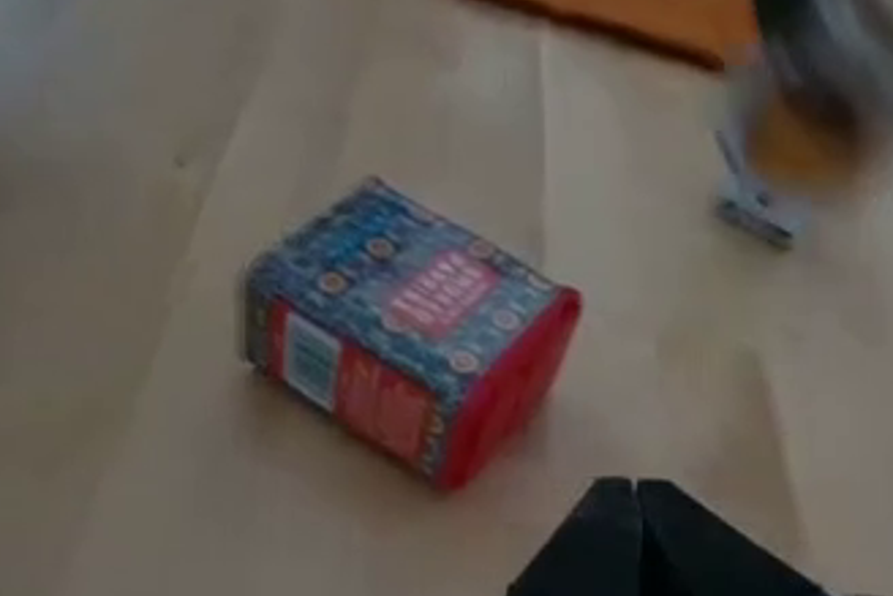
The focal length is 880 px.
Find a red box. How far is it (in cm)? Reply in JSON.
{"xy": [407, 325], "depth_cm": 24.7}
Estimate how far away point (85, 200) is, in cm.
31.0
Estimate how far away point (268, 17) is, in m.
0.42
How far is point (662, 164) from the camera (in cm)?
41.7
